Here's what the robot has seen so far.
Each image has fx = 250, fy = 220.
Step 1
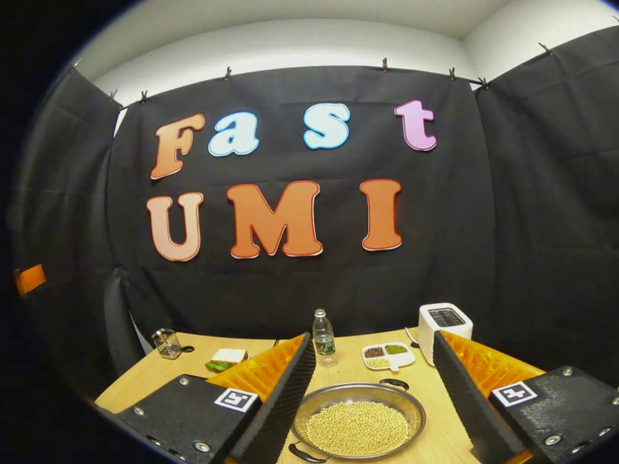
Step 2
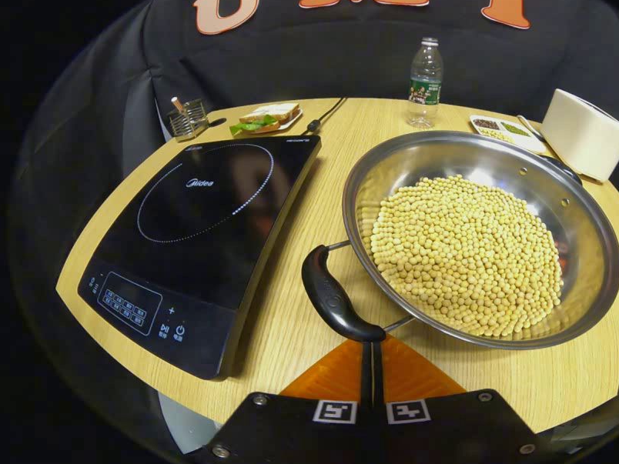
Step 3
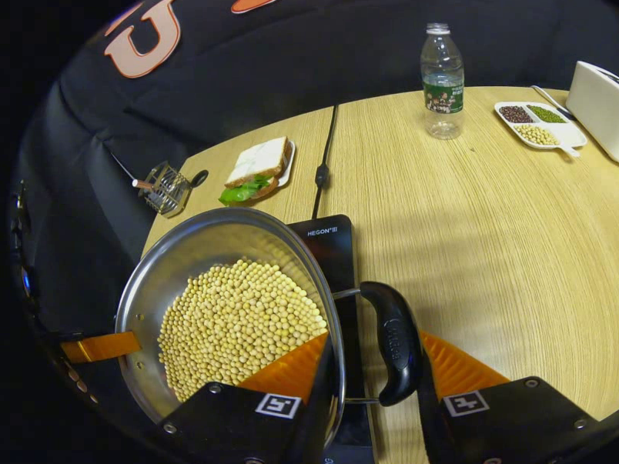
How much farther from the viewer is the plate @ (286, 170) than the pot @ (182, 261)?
Relative to the camera, the plate @ (286, 170) is deeper than the pot @ (182, 261) by 8.9 cm.
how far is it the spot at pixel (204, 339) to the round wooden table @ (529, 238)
Between the spot at pixel (204, 339) and the round wooden table @ (529, 238), the distance is 31.8 cm.
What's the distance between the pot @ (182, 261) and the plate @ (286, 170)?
Straight-line distance, the pot @ (182, 261) to the plate @ (286, 170): 19.0 cm.
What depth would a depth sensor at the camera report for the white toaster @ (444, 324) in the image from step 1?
From where the picture was taken, the white toaster @ (444, 324) in the image from step 1 is about 49.0 cm away.
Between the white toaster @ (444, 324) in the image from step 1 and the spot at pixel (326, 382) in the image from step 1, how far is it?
The actual distance between the spot at pixel (326, 382) in the image from step 1 and the white toaster @ (444, 324) in the image from step 1 is close to 35.0 cm.
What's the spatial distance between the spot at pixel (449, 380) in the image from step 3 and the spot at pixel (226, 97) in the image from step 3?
The straight-line distance between the spot at pixel (449, 380) in the image from step 3 and the spot at pixel (226, 97) in the image from step 3 is 65.0 cm.
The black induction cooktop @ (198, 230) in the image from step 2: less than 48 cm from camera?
yes
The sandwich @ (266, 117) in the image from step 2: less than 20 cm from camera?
no
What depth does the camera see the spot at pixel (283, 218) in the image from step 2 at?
Looking through the camera, the spot at pixel (283, 218) in the image from step 2 is about 22.8 cm away.
